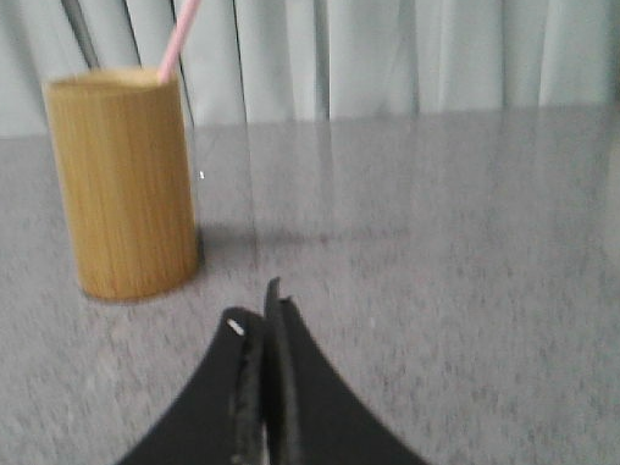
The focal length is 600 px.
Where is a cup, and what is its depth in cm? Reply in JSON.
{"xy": [114, 120], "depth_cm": 33.9}
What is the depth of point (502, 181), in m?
0.521
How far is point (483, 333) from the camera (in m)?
0.315
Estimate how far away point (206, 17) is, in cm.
74.1
